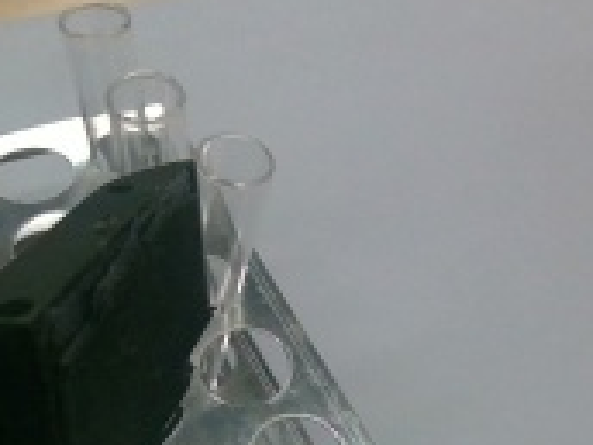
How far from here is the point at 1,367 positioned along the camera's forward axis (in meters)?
0.07

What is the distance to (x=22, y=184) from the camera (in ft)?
0.62

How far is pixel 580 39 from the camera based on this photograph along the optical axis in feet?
1.31

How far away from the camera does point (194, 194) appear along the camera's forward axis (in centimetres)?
9.4

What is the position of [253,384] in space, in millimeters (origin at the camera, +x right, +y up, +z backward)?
(-8, -33, -158)

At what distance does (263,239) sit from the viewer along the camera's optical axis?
28.0 centimetres

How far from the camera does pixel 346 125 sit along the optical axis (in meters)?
0.33

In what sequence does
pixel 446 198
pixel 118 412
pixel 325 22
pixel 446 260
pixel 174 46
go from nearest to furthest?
pixel 118 412, pixel 446 260, pixel 446 198, pixel 174 46, pixel 325 22

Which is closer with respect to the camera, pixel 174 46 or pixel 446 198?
pixel 446 198

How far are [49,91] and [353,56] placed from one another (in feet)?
0.45

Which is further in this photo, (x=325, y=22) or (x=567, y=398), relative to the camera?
(x=325, y=22)

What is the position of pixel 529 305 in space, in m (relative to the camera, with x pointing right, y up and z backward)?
(0.087, -0.031, -0.270)

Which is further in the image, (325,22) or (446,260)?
(325,22)

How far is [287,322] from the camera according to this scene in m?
0.17

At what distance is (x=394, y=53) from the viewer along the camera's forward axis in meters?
0.37

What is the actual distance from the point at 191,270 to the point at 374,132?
242 millimetres

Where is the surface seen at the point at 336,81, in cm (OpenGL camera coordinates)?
(2.0, 6.6, -34.9)

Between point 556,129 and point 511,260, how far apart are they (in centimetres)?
9.3

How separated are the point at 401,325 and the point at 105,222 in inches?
7.37

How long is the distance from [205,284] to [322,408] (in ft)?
0.23

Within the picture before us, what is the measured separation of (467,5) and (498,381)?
242 mm

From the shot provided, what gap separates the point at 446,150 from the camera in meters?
0.33

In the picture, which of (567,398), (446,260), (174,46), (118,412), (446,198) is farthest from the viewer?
(174,46)
